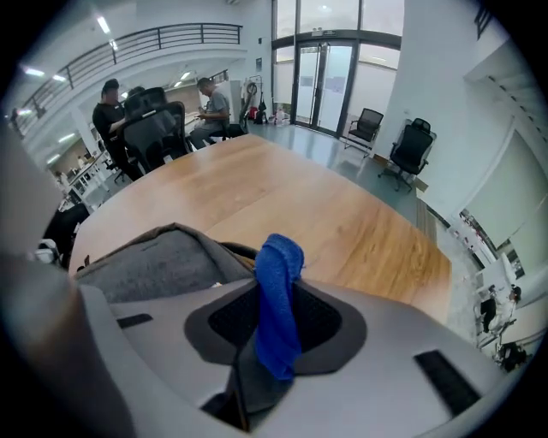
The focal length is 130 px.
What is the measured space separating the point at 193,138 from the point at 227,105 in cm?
64.3

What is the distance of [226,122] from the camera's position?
153.2 cm

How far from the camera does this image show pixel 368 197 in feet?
1.08

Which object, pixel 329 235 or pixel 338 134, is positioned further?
pixel 338 134

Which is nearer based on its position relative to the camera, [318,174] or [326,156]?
[318,174]

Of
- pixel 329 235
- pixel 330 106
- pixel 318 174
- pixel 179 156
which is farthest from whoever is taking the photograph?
pixel 330 106

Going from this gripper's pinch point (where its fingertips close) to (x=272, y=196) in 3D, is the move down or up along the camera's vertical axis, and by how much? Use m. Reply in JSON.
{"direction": "up", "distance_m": 0.100}

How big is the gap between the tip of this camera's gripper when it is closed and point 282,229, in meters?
0.16

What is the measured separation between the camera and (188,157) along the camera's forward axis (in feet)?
1.59

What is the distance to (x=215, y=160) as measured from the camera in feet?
1.49

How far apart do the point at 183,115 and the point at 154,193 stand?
0.84 meters

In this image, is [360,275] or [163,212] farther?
[163,212]

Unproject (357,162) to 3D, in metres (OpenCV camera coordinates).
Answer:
(1.610, -1.008, 2.167)

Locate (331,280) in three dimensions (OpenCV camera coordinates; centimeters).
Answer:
(9.7, 11.1, 19.5)

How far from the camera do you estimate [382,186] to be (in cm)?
171.1

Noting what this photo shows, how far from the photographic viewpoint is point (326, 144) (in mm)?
2667

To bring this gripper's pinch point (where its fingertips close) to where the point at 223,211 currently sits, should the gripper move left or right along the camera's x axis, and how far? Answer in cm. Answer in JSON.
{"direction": "left", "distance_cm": 11.4}

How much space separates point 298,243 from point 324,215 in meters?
0.10

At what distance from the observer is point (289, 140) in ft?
8.85

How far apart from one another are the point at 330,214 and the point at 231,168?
344 millimetres

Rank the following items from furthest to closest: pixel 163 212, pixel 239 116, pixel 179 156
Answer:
pixel 239 116
pixel 179 156
pixel 163 212

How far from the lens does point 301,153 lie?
2296 millimetres

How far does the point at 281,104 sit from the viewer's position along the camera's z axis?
11.423ft

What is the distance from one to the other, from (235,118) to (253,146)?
4.77 m

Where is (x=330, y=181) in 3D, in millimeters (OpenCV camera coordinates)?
(169, -100, 369)

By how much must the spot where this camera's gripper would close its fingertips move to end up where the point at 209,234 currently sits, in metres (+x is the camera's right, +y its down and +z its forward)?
(-0.129, -0.011, 0.145)

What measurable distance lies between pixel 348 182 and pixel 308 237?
0.25 meters
